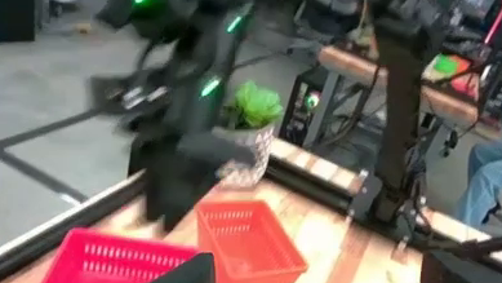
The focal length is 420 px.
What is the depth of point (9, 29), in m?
3.475
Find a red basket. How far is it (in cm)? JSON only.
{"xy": [234, 233], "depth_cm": 66.1}
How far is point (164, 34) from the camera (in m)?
0.315
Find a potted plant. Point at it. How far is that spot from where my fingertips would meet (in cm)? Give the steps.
Where the fingertips would meet: at (319, 271), depth ~ 11.0 cm
Potted plant: at (254, 109), depth ~ 72.2 cm
Ahead = object depth - fingertip depth = 72.2 - 11.0 = 61.2 cm
Right of the fingertips ~ -5.4 cm
Down from the fingertips ~ -17.3 cm
Straight-line distance = sqrt(ahead**2 + right**2 + down**2) = sqrt(61.2**2 + (-5.4)**2 + (-17.3)**2) = 63.8 cm
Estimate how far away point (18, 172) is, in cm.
217.2
